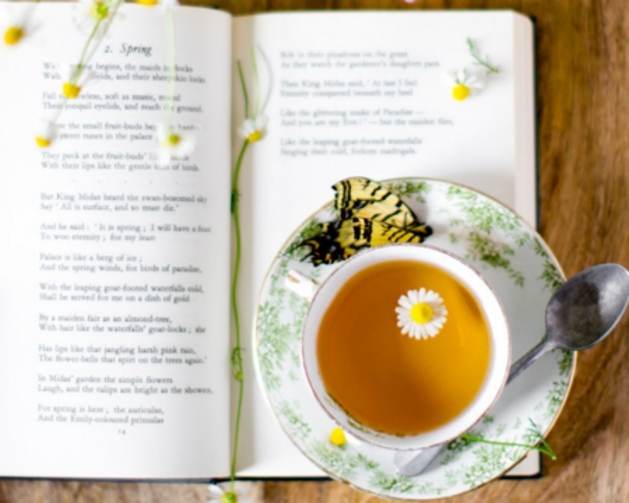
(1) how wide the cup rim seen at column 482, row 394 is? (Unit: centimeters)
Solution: Approximately 9.3 centimeters.
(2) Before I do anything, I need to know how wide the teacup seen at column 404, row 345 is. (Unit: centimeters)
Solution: 9.5 centimeters
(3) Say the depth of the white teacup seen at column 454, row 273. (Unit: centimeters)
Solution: About 50.3 centimeters.
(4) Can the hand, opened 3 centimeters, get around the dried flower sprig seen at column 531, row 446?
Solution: Yes.
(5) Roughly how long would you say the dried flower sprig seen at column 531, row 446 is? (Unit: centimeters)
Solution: I'd put the dried flower sprig seen at column 531, row 446 at 4.5 centimeters.
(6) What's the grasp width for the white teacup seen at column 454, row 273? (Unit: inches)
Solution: Around 3.6 inches, I'd say.
